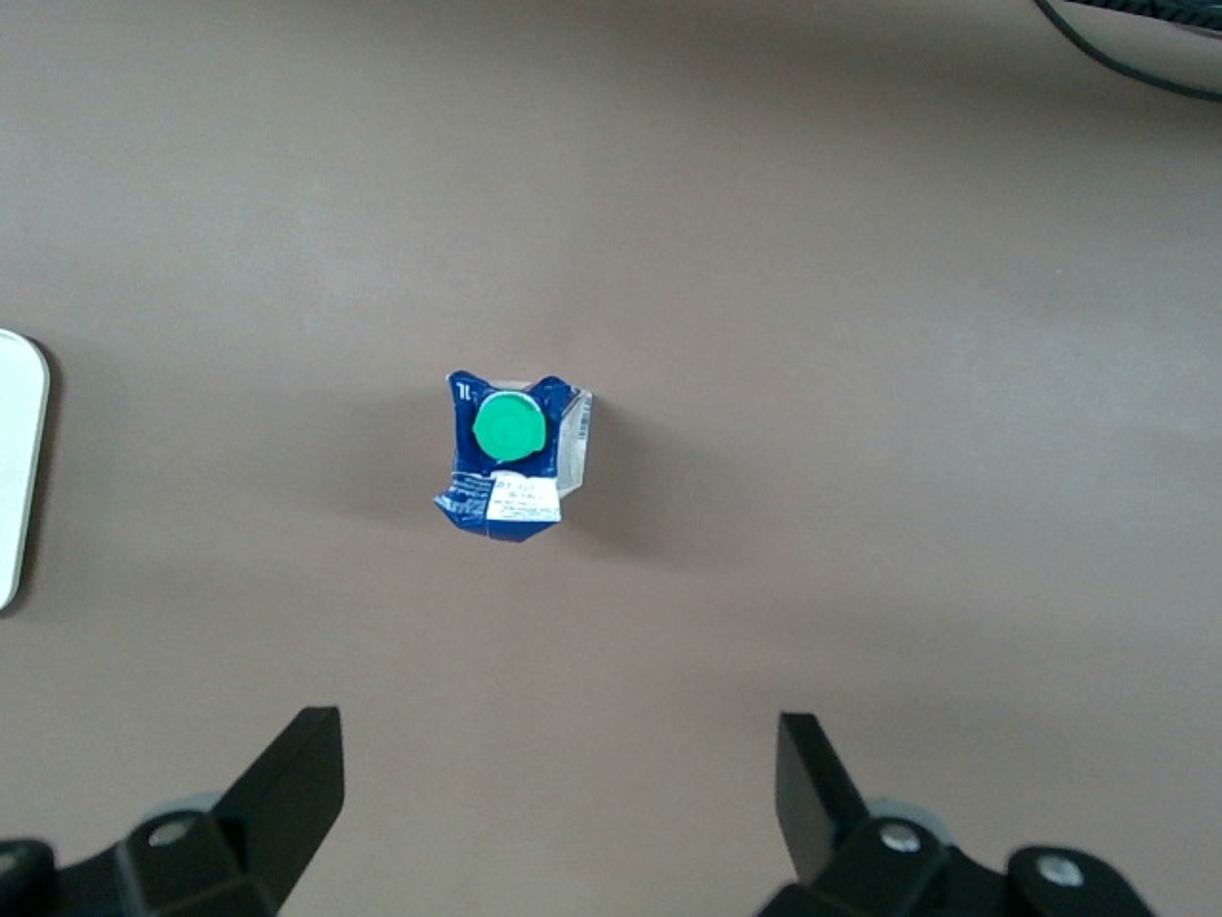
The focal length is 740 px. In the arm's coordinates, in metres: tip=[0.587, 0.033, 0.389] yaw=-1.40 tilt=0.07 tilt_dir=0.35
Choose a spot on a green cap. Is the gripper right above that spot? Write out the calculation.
Green cap: at (510, 425)
Where the gripper would land: (603, 516)
Error right in the image ≈ -0.038 m
Error up in the image ≈ 0.068 m
Image right, in the arm's axes = (cos(yaw), sin(yaw)) = (cos(-1.40), sin(-1.40)) = (0.170, -0.985)
Image up, in the arm's axes = (-sin(yaw), cos(yaw)) = (0.985, 0.170)
Move = error right * image right + error up * image up = -0.038 * (0.170, -0.985) + 0.068 * (0.985, 0.170) = (0.061, 0.049) m
New position = tip + move = (0.587, 0.033) + (0.061, 0.049) = (0.648, 0.082) m
Length of the move = sqrt(0.061^2 + 0.049^2) = 0.078 m
Lined up (within 0.02 m)? 0.078 >= 0.02, so no
